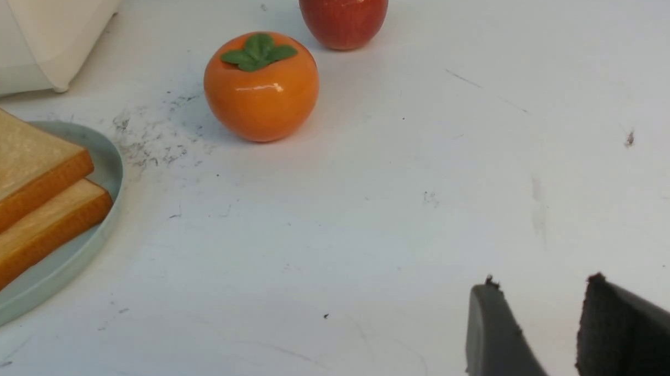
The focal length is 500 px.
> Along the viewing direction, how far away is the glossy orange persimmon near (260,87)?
Its depth is about 336 millimeters.
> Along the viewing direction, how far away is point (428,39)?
Its depth is about 489 millimeters.
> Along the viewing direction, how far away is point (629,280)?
Its depth is about 259 millimeters.
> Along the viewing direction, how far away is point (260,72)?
Its depth is about 339 millimeters.
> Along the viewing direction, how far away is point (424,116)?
Its depth is about 390 millimeters.
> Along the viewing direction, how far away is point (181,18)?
Its depth is about 564 millimeters.
